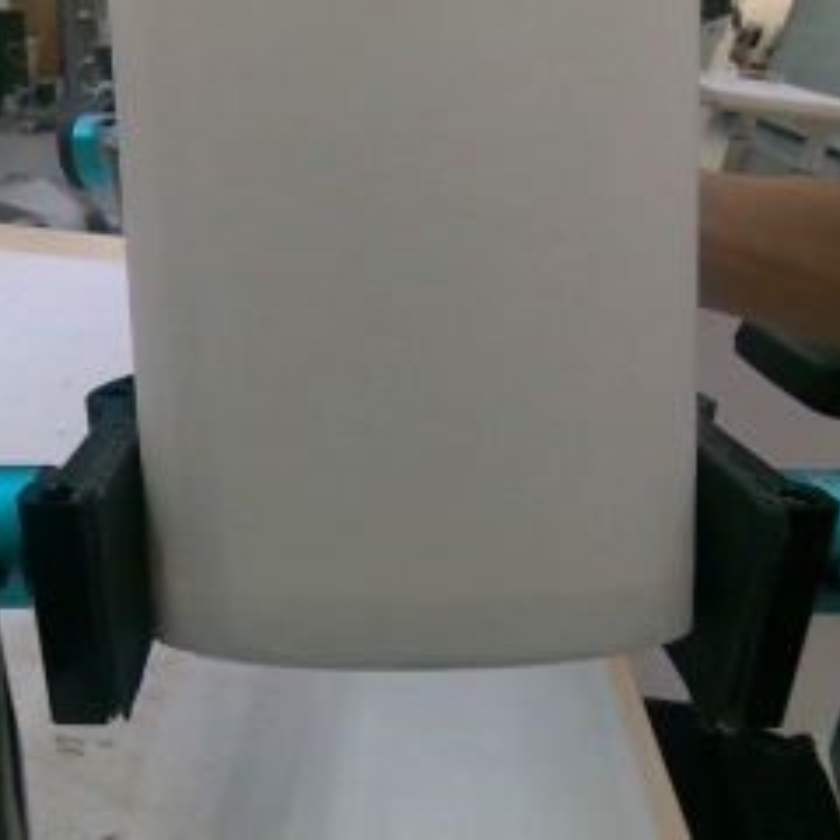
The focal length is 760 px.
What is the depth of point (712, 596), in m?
0.08
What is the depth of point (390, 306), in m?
0.07
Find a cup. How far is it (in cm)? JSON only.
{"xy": [411, 334], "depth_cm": 6.9}
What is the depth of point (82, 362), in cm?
40.6
